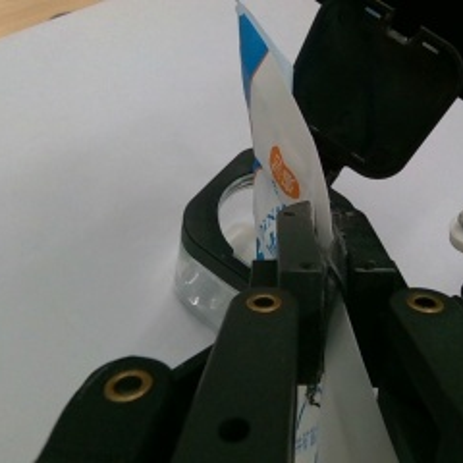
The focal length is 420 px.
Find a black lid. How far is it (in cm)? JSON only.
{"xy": [377, 78], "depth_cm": 19.4}
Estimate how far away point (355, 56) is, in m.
0.194
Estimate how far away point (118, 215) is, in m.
0.273
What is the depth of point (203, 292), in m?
0.228
